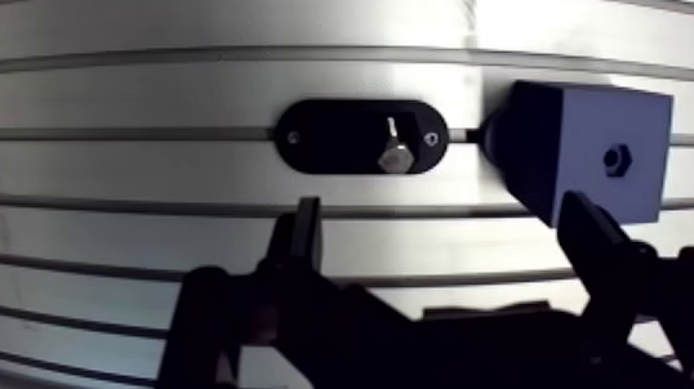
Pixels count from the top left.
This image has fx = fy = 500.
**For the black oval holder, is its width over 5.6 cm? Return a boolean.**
False

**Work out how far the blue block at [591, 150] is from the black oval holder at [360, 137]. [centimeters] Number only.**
13.1

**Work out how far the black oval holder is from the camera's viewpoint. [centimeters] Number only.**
29.0

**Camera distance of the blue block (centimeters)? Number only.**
23.9

